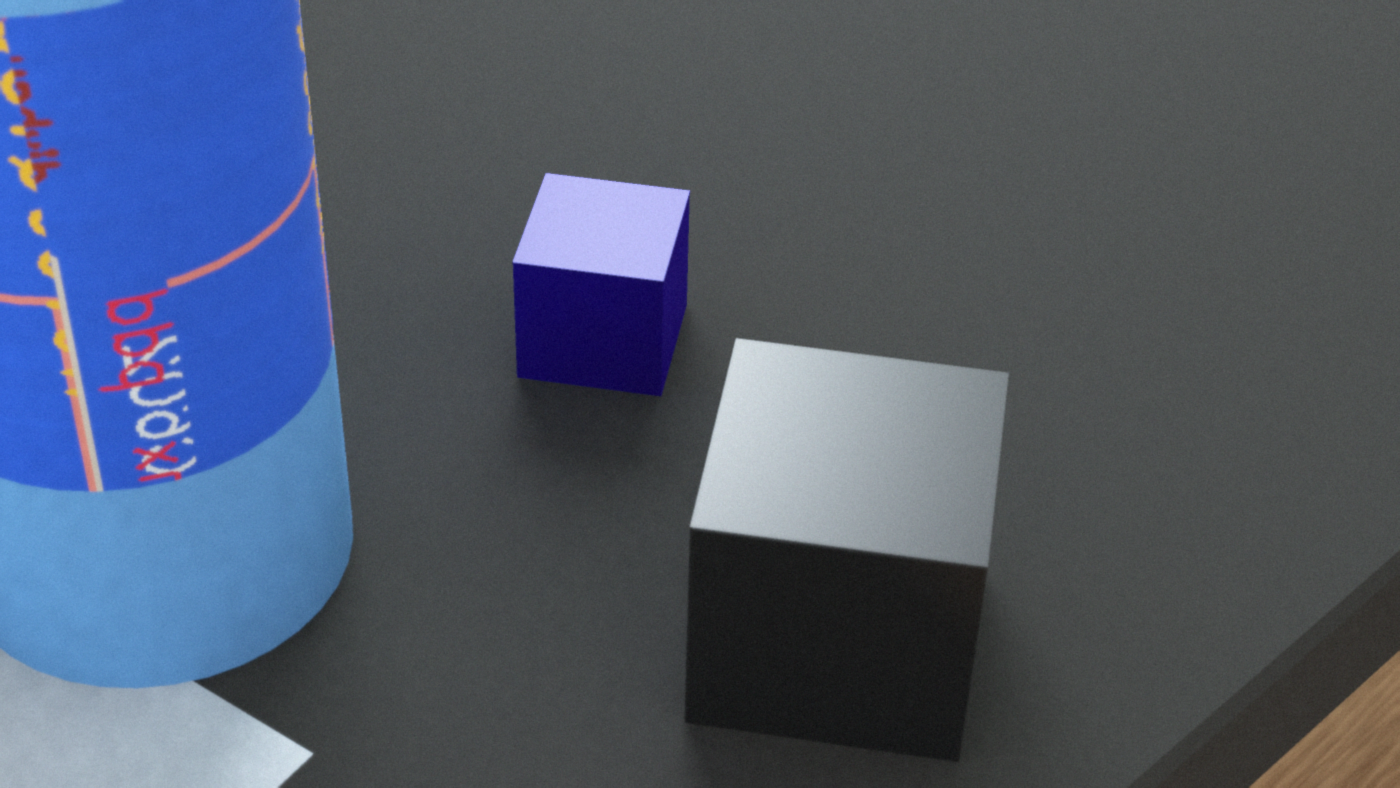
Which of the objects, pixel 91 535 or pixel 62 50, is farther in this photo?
pixel 91 535

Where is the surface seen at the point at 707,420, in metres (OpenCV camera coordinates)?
(0.001, 0.004, 0.395)

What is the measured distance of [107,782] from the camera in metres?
0.334

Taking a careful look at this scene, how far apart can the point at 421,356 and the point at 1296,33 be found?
0.201m

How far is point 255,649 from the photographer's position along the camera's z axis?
0.351 metres

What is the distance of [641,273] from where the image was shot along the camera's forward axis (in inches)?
15.10

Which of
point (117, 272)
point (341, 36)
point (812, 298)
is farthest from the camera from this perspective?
point (341, 36)

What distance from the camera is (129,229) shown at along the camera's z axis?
0.294 m

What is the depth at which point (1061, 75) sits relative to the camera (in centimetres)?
47.4

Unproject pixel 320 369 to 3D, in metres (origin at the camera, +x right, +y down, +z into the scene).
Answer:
(-0.054, -0.003, 0.338)

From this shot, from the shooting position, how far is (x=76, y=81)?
10.96 inches

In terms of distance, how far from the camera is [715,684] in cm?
33.9

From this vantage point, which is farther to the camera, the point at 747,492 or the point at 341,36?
the point at 341,36

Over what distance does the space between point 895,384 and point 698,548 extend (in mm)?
41

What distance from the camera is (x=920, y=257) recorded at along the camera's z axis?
42.9cm

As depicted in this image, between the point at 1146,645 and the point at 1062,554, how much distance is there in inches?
0.86

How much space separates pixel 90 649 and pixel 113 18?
0.350ft
